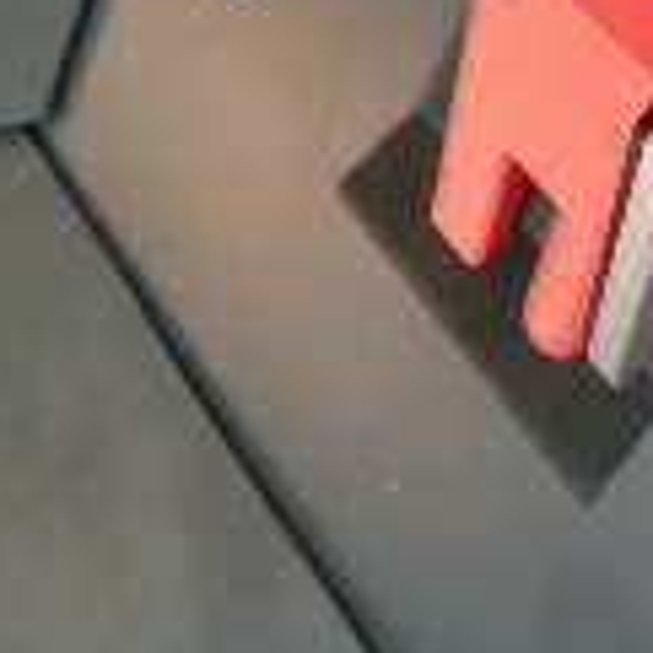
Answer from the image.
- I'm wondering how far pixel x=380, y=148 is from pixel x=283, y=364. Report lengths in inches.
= 3.9
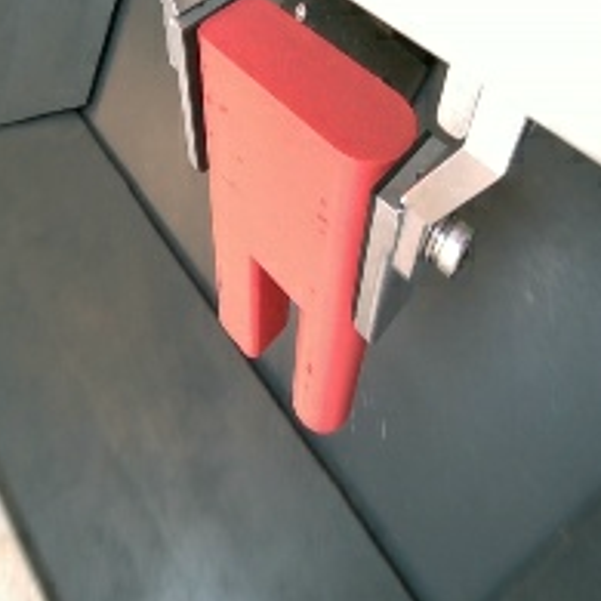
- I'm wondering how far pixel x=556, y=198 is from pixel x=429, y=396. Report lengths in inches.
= 4.8
